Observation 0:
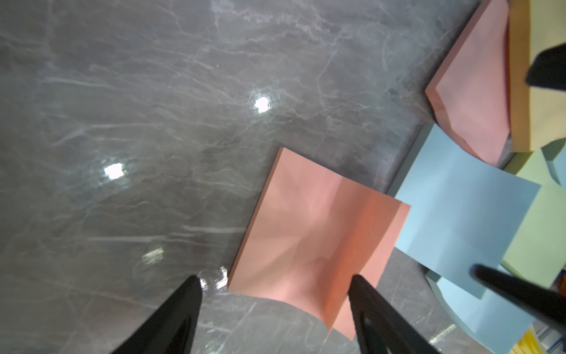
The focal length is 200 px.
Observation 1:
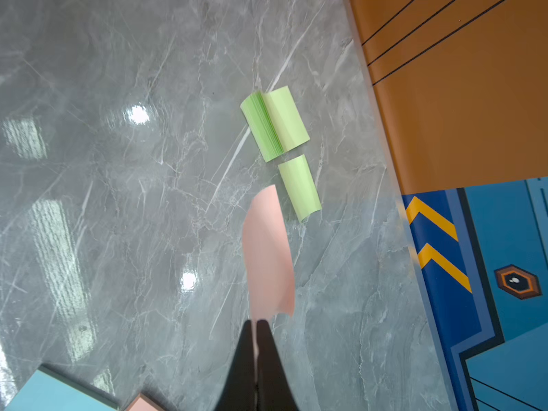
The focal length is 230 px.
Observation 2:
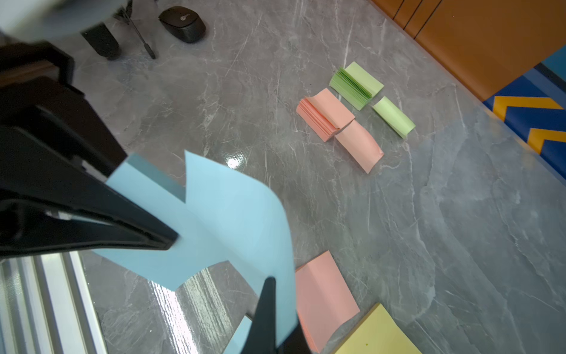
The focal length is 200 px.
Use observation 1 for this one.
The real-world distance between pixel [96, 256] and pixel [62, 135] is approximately 11.3 cm.
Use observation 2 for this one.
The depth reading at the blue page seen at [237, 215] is 9.1 cm.
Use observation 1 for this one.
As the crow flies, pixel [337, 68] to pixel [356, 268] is 29.9 cm.
